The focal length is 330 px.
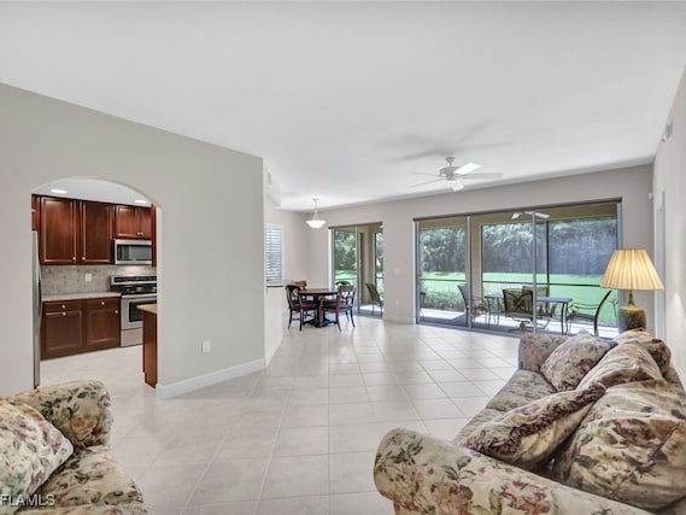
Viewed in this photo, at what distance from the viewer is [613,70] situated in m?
2.19

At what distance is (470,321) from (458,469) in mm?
5760

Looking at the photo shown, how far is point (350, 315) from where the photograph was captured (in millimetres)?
7305

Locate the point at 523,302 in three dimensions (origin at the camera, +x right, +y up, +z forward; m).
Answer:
(3.25, -0.80, 5.77)

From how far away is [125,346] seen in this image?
537 centimetres

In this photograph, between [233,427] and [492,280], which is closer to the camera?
[233,427]

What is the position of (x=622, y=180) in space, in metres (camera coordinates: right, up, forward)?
(4.02, 1.11, 4.55)

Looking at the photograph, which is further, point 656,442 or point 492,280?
point 492,280

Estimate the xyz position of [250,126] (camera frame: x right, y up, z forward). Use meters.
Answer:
(-0.89, 1.27, 3.23)

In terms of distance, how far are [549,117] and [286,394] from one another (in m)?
3.66

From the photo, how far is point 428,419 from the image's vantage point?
2.79 metres

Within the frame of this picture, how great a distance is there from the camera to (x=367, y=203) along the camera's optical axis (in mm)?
7637

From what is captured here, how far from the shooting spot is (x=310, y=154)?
4113 mm

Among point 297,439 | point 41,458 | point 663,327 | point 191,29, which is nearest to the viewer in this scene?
point 41,458

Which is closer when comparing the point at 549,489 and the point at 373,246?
the point at 549,489

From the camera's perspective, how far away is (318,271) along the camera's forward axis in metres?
8.77

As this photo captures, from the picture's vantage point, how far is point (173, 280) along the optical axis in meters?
3.43

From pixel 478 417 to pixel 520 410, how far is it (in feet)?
2.15

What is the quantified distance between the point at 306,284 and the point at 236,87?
260 inches

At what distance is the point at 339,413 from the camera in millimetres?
2962

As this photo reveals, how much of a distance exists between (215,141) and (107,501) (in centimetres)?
324

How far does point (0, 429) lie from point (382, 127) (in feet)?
10.4

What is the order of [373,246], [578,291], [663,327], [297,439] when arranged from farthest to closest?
[373,246]
[578,291]
[663,327]
[297,439]
